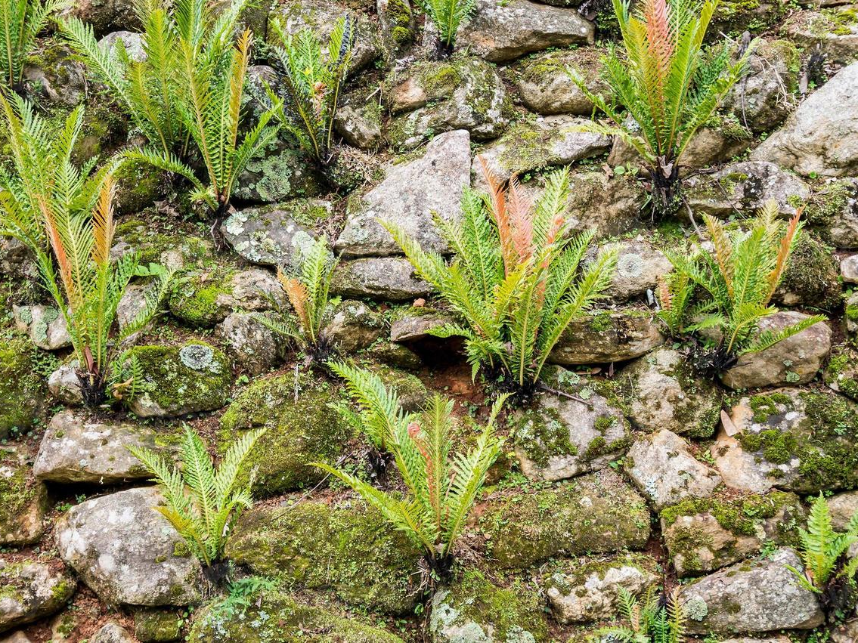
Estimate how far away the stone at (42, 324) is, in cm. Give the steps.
Edge pixels: (16, 326), (66, 326)
Physical span ≈ 29.5 cm
Span in pixels = 66 − 16 = 50 px
Focal length ≈ 690 px
Depth = focal length × physical span ÷ span in pixels = 690 × 29.5 ÷ 50 = 407.1 cm
